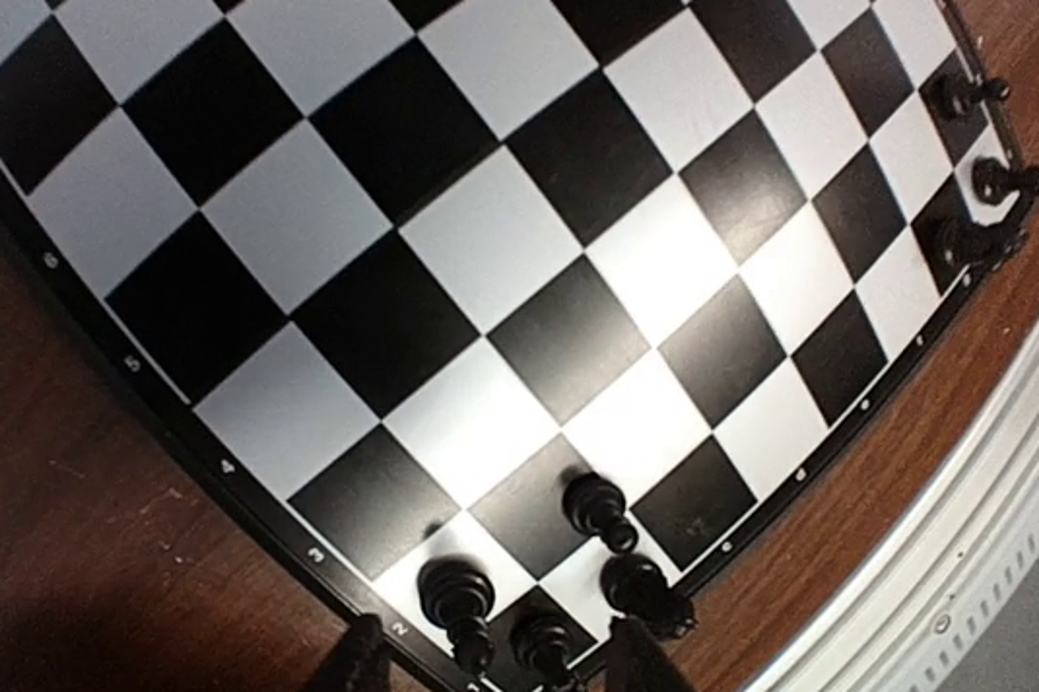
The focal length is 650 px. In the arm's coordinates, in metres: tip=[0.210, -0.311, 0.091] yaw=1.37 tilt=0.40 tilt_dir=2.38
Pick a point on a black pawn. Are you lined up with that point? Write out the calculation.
Black pawn: pixel (457, 591)
Going straight down, the gripper lands at: (442, 499)
Gap right in the picture ≈ 0.002 m
Gap up in the picture ≈ -0.023 m
Picture right, in the arm's axes = (cos(yaw), sin(yaw)) = (cos(1.37), sin(1.37)) = (0.199, 0.980)
Picture up, in the arm's axes = (-sin(yaw), cos(yaw)) = (-0.980, 0.199)
Move = gap right × picture right + gap up × picture up = 0.002 × (0.199, 0.980) + (-0.023) × (-0.980, 0.199) = (0.023, -0.003) m
Target = tip + move = (0.210, -0.311) + (0.023, -0.003) = (0.233, -0.314) m
Distance to move = √(0.023² + (-0.003)²) = 0.023 m
Lined up (within 0.02 m)? 0.023 ≥ 0.02, so no
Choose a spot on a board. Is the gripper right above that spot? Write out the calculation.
Board: pixel (465, 168)
Going straight down, the gripper lands at: (442, 499)
Gap right in the picture ≈ 0.005 m
Gap up in the picture ≈ 0.080 m
Picture right, in the arm's axes = (cos(yaw), sin(yaw)) = (cos(1.37), sin(1.37)) = (0.199, 0.980)
Picture up, in the arm's axes = (-sin(yaw), cos(yaw)) = (-0.980, 0.199)
Move = gap right × picture right + gap up × picture up = 0.005 × (0.199, 0.980) + 0.080 × (-0.980, 0.199) = (-0.077, 0.021) m
Target = tip + move = (0.210, -0.311) + (-0.077, 0.021) = (0.133, -0.290) m
Distance to move = √((-0.077)² + 0.021²) = 0.080 m
Lined up (within 0.02 m)? 0.080 ≥ 0.02, so no
